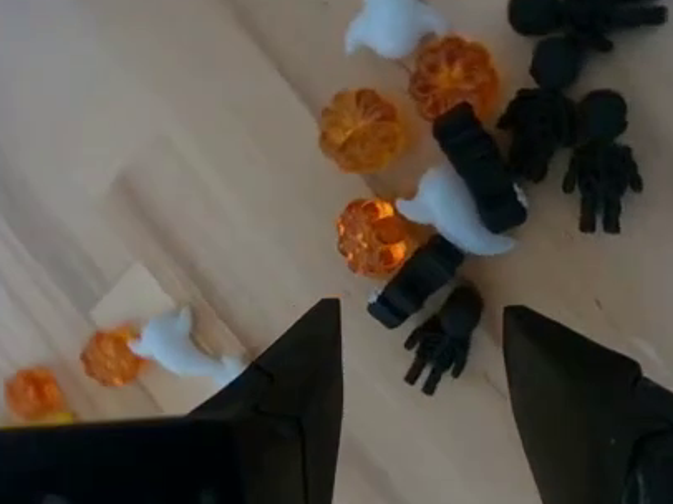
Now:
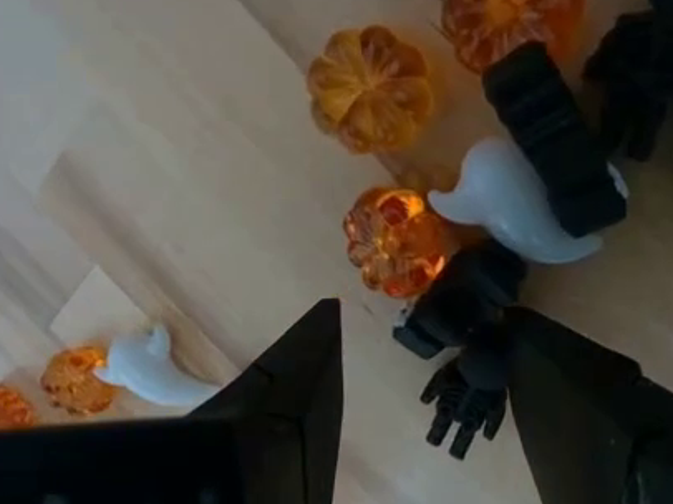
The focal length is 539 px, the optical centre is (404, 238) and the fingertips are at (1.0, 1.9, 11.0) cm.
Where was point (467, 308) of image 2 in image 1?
[424, 286]
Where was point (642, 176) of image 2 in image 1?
[536, 192]
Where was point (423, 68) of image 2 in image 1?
[395, 117]
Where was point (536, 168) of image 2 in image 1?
[468, 187]
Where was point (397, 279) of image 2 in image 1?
[372, 264]
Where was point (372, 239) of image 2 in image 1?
[356, 235]
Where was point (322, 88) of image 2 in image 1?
[328, 126]
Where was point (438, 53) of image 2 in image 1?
[406, 107]
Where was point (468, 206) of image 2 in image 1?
[423, 211]
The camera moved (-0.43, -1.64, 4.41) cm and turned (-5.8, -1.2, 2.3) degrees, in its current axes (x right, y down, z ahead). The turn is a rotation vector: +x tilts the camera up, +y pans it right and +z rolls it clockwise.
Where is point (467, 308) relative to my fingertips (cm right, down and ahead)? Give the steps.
In image 1: (424, 286)
Lens distortion: small
With the camera's turn undone = (424, 286) rotated by (5.8, 1.2, -2.3) degrees = (436, 230)
Disparity in y = 230 - 308 = -78 px
Pixels from centre = 230 - 238 = -8 px
Depth = (focal length * move down - pixels from centre * move ahead) / disparity = (539 * (-1.64) - (-8) * 4.41) / (-78) = (-883.96 - (-35.28)) / (-78) = -848.68 / (-78) = 10.9 cm
Right of the camera = (x - centre x) * depth / focal length = (467 - 404) * 10.9 / 539 = 1.3 cm
Down from the camera = (y - centre y) * depth / focal length = (308 - 238) * 10.9 / 539 = 1.4 cm
From the fingertips = (right, down, depth) - fingertips = (1.3, 1.4, 10.9) - (1.0, 1.9, 11.0) = (0.3, -0.5, -0.1) cm
Is that point where the fingertips would close? yes
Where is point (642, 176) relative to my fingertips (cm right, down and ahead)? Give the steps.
In image 1: (536, 192)
Lens distortion: small
With the camera's turn undone = (536, 192) rotated by (5.8, 1.2, -2.3) degrees = (547, 130)
Disparity in x = 547 - 642 = -95 px
Pixels from centre = 547 - 404 = 143 px
Depth = (focal length * move right - pixels from centre * move ahead) / disparity = (539 * (-0.43) - 143 * 4.41) / (-95) = (-231.77 - 630.63) / (-95) = -862.4 / (-95) = 9.1 cm
Right of the camera = (x - centre x) * depth / focal length = (642 - 404) * 9.1 / 539 = 4.0 cm
Down from the camera = (y - centre y) * depth / focal length = (176 - 238) * 9.1 / 539 = -1.0 cm
From the fingertips = (right, down, depth) - fingertips = (4.0, -1.0, 9.1) - (1.0, 1.9, 11.0) = (3.0, -2.9, -1.9) cm
Is that point where the fingertips would close? no
